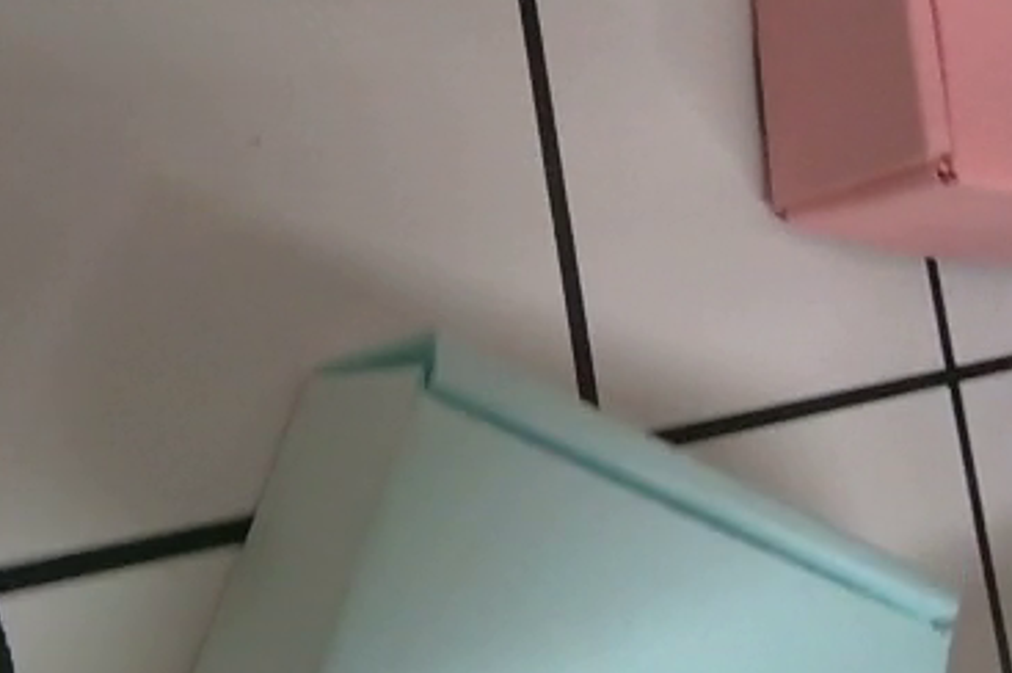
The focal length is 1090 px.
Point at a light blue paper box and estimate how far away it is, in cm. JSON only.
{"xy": [525, 655], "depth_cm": 13.2}
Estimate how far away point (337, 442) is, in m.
0.146
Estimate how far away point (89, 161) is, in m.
0.156
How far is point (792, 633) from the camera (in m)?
0.154
